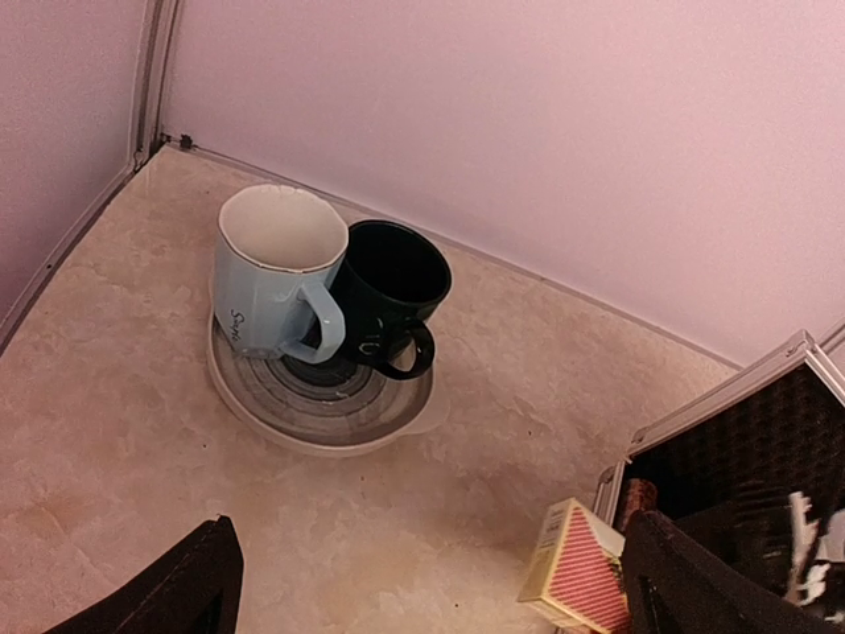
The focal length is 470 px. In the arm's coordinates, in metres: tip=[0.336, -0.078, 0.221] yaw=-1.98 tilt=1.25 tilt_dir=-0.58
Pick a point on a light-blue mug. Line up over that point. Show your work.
Light-blue mug: at (283, 238)
Spot straight below the gripper: (276, 618)
Error right in the image ≈ -0.050 m
Error up in the image ≈ 0.227 m
Image right, in the arm's axes = (cos(yaw), sin(yaw)) = (cos(-1.98), sin(-1.98)) = (-0.398, -0.917)
Image up, in the arm's axes = (-sin(yaw), cos(yaw)) = (0.917, -0.398)
Move = error right × image right + error up × image up = -0.050 × (-0.398, -0.917) + 0.227 × (0.917, -0.398) = (0.228, -0.044) m
Goal = tip + move = (0.336, -0.078) + (0.228, -0.044) = (0.564, -0.122) m
Distance to move = √(0.228² + (-0.044)²) = 0.232 m
Lined up already (within 0.02 m)? 0.232 ≥ 0.02, so no
